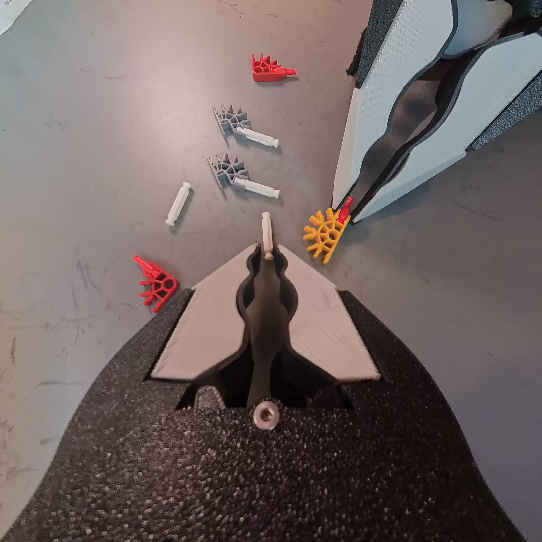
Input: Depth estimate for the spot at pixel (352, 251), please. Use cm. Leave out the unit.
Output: 15.5
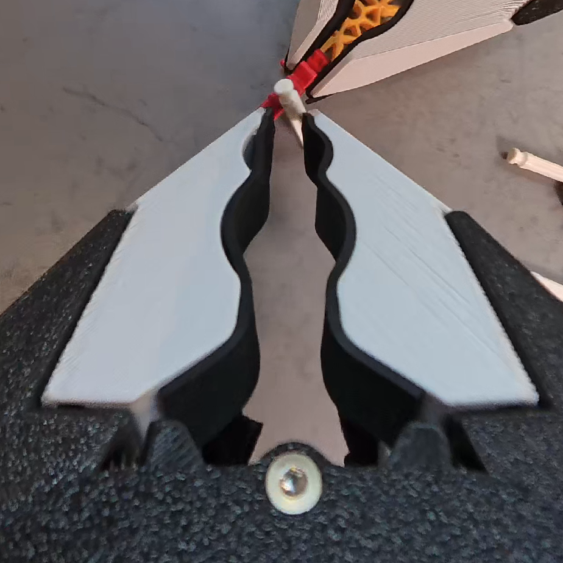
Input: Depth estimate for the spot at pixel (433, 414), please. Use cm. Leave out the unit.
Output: 6.8
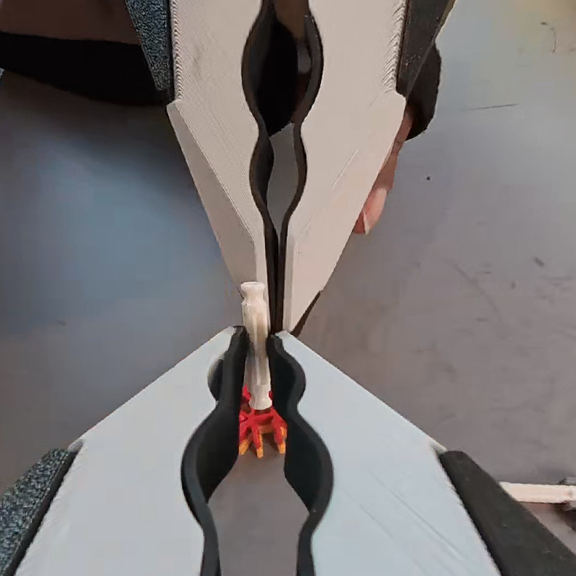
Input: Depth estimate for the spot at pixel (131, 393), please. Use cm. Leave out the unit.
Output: 20.9
